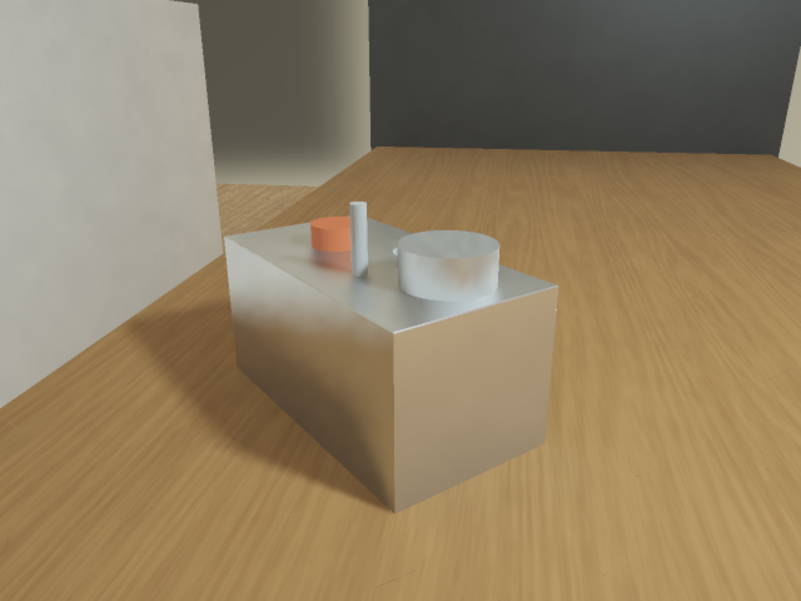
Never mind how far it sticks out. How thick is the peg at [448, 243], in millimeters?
41 millimetres.
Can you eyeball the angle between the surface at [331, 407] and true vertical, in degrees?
0°.
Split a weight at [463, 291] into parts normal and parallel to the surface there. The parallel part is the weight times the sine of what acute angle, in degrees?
90°.
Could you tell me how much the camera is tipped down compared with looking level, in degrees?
21°.
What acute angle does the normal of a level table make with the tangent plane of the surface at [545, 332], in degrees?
0°.
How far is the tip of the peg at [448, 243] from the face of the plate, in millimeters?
17 millimetres.
